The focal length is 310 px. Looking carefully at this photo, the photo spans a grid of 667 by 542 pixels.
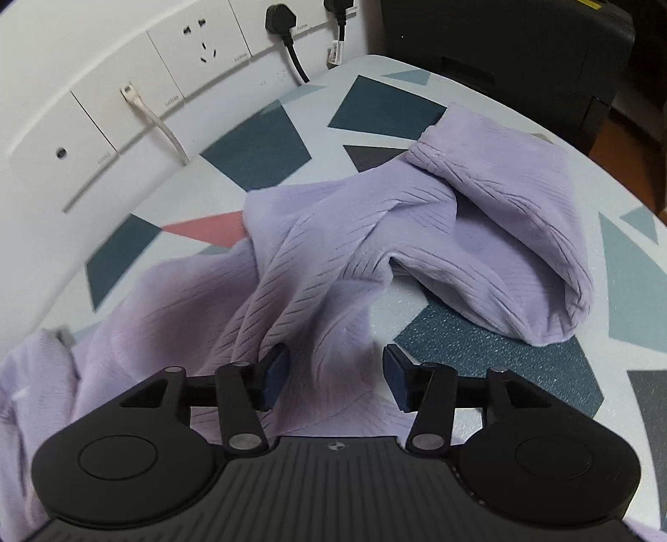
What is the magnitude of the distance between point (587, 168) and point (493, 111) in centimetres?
10.3

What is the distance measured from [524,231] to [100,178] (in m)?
0.35

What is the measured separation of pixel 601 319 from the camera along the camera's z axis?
13.6 centimetres

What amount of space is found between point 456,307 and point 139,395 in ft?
0.48

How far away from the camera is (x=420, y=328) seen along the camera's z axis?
0.526ft

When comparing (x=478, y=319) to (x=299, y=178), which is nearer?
(x=478, y=319)

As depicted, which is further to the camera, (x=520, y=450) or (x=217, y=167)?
(x=217, y=167)

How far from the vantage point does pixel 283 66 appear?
290mm

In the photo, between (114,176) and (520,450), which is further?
(114,176)

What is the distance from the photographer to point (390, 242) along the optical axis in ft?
0.47

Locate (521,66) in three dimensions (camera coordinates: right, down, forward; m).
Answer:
(0.182, -0.201, 0.213)

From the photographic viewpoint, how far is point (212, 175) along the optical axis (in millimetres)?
261

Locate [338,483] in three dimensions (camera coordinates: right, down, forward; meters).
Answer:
(0.001, 0.040, 0.049)

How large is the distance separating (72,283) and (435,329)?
0.34 meters

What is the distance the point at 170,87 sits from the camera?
0.23 m

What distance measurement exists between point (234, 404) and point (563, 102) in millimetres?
340

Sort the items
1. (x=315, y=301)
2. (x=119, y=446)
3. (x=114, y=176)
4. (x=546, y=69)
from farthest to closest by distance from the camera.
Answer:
(x=114, y=176) > (x=546, y=69) > (x=315, y=301) > (x=119, y=446)

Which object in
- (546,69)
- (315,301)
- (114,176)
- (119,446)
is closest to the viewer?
(119,446)

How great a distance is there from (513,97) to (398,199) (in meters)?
0.23

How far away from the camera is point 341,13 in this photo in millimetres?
267

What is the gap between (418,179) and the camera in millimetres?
164

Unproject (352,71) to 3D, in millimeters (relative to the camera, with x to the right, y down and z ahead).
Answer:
(21, -228, 304)

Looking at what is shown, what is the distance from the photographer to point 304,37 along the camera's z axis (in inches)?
10.78
